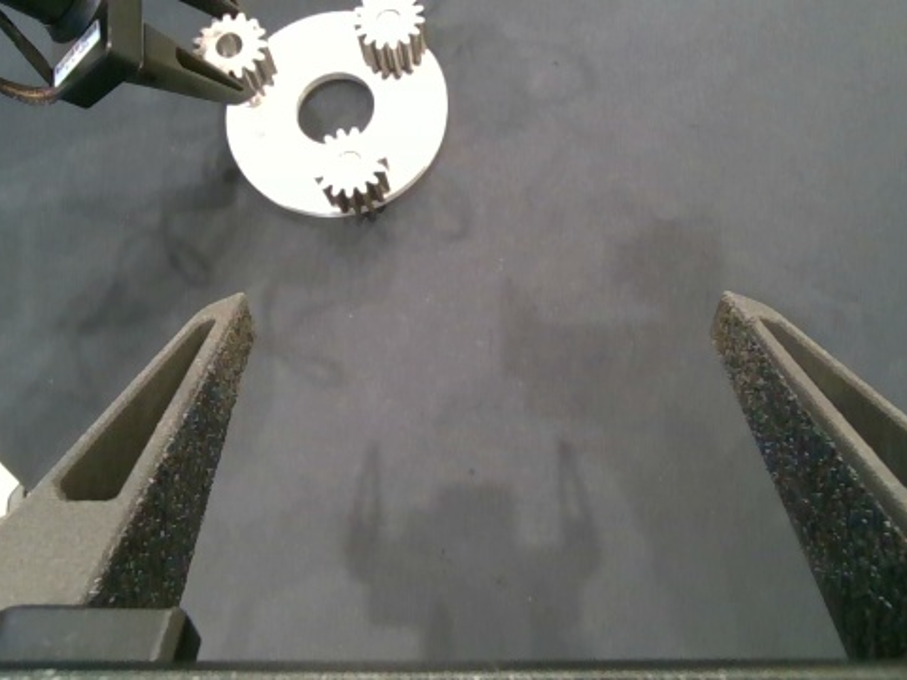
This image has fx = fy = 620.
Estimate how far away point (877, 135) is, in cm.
34.8
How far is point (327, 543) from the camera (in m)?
0.327
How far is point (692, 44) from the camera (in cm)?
37.1
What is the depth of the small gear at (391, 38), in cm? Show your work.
Actual span ≈ 3.7 cm
Edge pixels: (359, 38), (424, 38)
Span in the image = 424 - 359 = 65 px
Distance from the camera = focal length · actual span / span in the image = 620 · 3.7 / 65 = 35.3 cm
